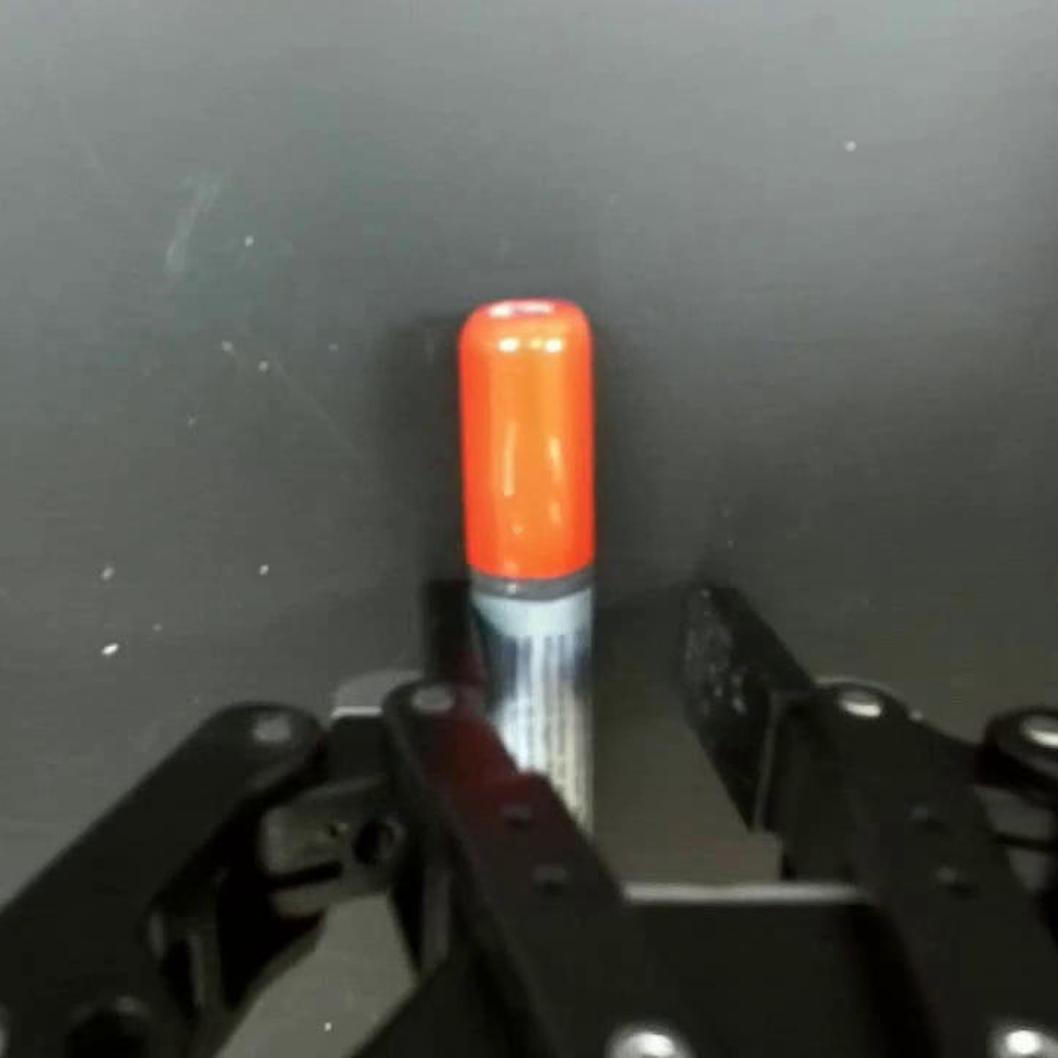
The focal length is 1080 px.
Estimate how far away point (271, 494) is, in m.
0.163
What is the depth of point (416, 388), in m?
0.157
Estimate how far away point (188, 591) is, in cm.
16.8
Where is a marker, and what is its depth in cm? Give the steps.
Pixel: (526, 409)
Endpoints: (469, 565), (592, 562)
Size in pixels = √((592 − 469)² + (565 − 562)²) = 123 px
Real size ≈ 1.7 cm
Depth = focal length × real size ÷ size in pixels = 1080 × 1.7 ÷ 123 = 14.9 cm
